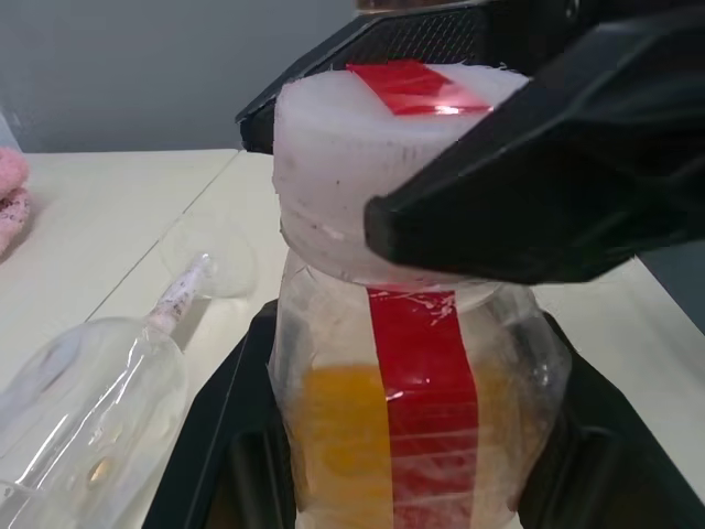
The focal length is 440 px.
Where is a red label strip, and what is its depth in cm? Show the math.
Pixel: (426, 375)
Endpoints: (388, 411), (476, 401)
Size in the image = sqrt((476 - 388)**2 + (411 - 401)**2) = 89 px
Actual size ~ 1.1 cm
Depth = focal length * actual size / size in the image = 440 * 1.1 / 89 = 5.4 cm
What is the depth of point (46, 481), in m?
0.207
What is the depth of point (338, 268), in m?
0.059
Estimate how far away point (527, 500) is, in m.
0.065
